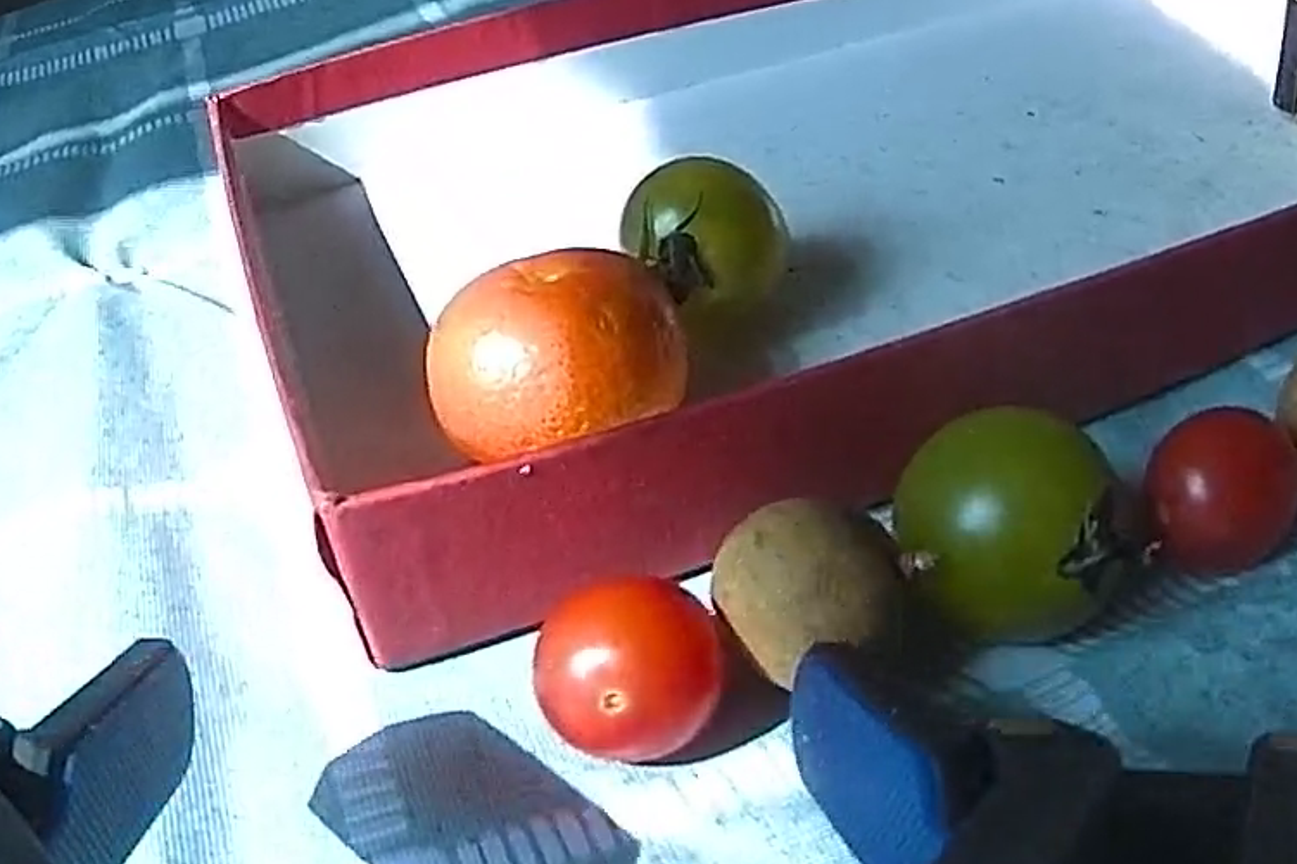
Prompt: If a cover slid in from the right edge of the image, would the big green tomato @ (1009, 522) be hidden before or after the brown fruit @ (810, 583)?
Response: before

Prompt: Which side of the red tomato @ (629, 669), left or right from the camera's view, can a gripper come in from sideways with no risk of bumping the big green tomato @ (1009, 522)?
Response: left

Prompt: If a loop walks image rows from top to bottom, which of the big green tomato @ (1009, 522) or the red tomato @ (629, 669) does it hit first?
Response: the big green tomato

